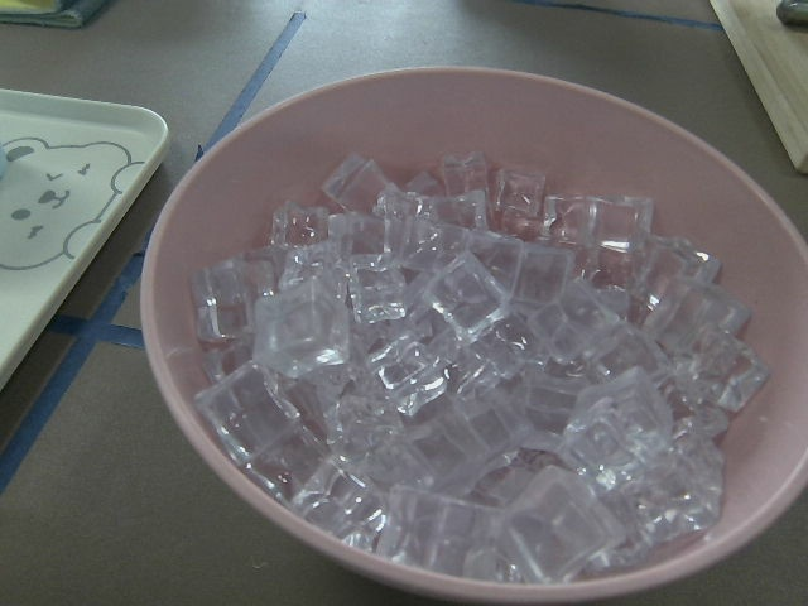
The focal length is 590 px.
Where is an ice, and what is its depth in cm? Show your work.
Location: (304, 325)
Edges: (253, 344), (348, 313)
Apparent span = √((348 - 253)² + (344 - 313)²) = 100 px
Real span ≈ 3.3 cm
Depth = focal length · real span / apparent span = 590 · 3.3 / 100 = 19.5 cm
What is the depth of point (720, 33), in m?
0.476
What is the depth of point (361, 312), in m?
0.206
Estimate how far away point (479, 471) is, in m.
0.178
